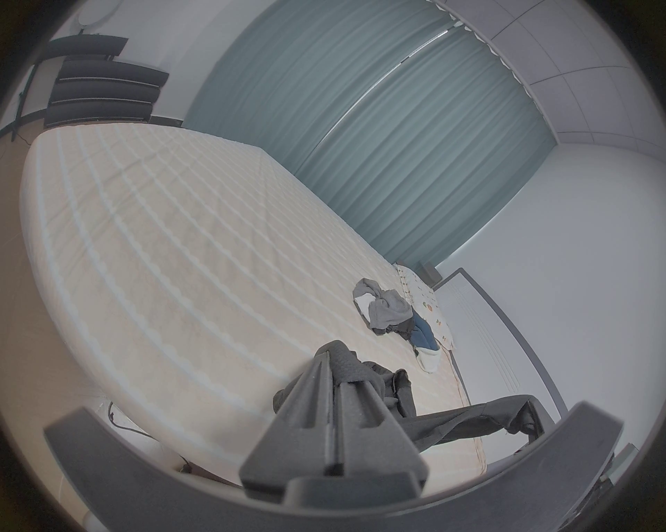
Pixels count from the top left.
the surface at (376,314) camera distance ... 56.3 centimeters
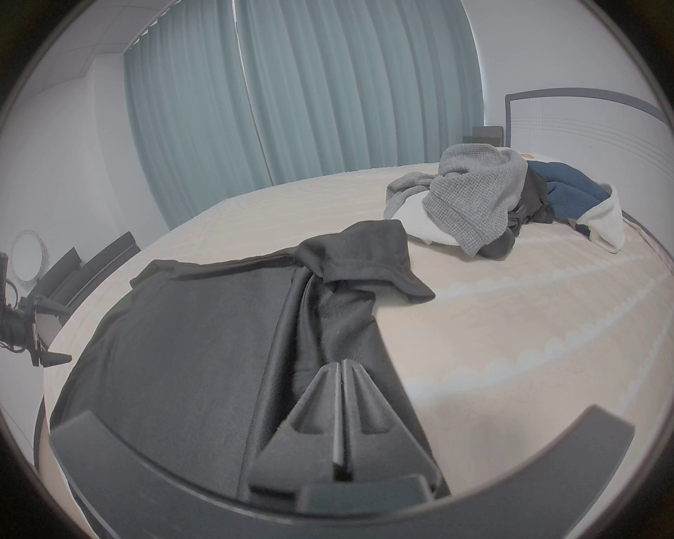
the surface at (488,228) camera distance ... 14.5 centimeters
